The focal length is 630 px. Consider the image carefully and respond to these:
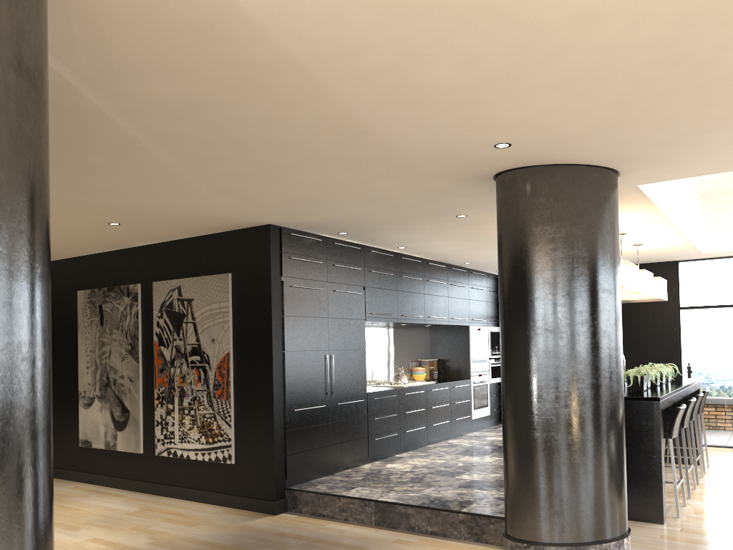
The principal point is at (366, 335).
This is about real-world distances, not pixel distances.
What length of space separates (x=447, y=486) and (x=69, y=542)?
330 cm

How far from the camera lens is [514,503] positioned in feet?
14.1

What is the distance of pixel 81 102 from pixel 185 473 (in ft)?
14.6

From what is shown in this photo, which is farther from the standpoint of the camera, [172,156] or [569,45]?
[172,156]

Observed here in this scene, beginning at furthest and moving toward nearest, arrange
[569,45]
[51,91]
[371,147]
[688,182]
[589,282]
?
[688,182] → [589,282] → [371,147] → [51,91] → [569,45]

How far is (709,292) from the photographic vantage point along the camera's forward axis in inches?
363

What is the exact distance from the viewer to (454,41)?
8.16ft

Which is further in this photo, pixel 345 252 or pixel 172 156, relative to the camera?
pixel 345 252

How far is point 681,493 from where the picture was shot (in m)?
6.38

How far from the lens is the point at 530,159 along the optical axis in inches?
161

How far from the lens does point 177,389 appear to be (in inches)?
261

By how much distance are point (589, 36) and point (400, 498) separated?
159 inches

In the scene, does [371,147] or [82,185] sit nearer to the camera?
[371,147]

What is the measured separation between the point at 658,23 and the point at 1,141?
7.47 ft

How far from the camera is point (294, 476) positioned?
6.12 metres

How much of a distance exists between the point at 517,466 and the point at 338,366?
2885 millimetres

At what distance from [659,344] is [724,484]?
3148 mm

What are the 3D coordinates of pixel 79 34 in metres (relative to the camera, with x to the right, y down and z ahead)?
(-1.08, -1.13, 2.37)

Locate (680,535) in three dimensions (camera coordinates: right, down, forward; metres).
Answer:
(2.49, 1.58, 5.02)

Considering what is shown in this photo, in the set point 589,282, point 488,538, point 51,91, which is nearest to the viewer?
point 51,91

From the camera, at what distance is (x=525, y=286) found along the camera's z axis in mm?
4251

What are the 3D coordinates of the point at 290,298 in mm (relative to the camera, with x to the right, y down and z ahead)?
(-741, -356, 6144)

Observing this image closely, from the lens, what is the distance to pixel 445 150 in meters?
3.85
